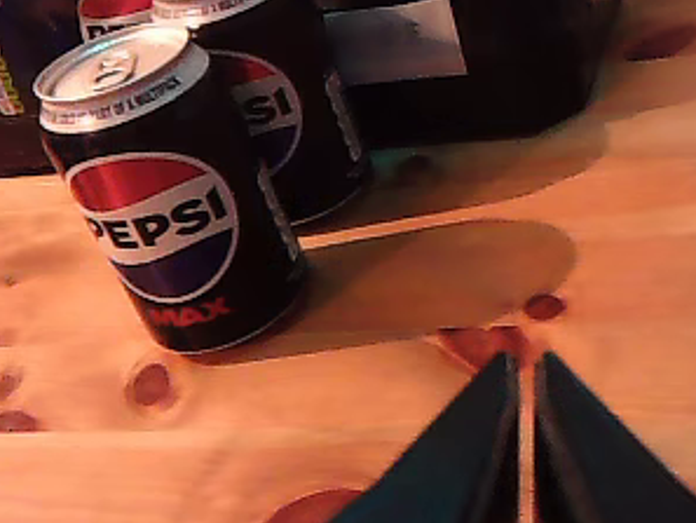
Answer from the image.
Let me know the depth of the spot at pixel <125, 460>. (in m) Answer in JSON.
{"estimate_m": 0.391}
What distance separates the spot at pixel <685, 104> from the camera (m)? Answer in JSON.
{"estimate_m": 0.453}
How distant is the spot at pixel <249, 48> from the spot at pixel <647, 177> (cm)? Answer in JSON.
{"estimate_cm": 16.7}
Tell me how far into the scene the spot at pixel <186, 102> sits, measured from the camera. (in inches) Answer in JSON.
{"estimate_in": 14.4}
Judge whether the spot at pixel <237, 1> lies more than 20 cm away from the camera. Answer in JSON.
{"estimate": true}
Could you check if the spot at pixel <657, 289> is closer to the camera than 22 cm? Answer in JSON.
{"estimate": false}
